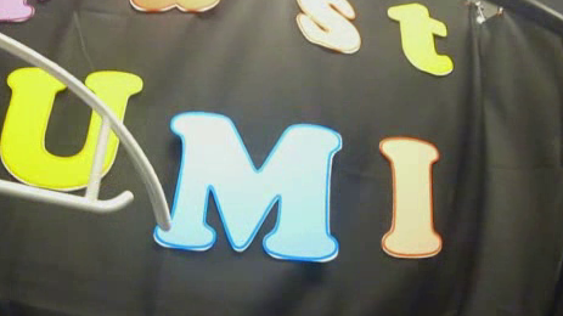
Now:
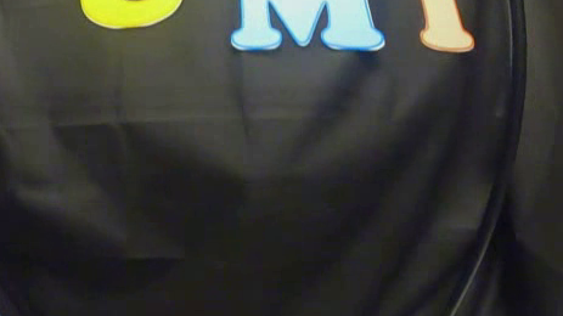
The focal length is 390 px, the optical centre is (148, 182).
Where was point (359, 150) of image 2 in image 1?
out of view
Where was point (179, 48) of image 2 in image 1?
[93, 225]
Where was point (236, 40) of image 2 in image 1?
[160, 235]
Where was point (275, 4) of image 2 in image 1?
[217, 193]
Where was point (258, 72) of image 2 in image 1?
[179, 274]
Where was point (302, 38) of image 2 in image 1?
[240, 241]
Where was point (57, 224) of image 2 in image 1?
out of view
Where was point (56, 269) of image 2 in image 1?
out of view
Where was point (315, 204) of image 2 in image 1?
out of view
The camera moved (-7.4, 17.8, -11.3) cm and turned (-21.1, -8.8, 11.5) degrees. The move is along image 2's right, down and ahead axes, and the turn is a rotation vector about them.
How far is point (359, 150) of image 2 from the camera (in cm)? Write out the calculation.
In image 1: out of view, so can't triangulate
Estimated depth ≈ 79.4 cm
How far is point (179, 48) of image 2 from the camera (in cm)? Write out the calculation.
In image 1: (93, 225)
Lens distortion: too large to triangulate
Estimated depth ≈ 83.2 cm
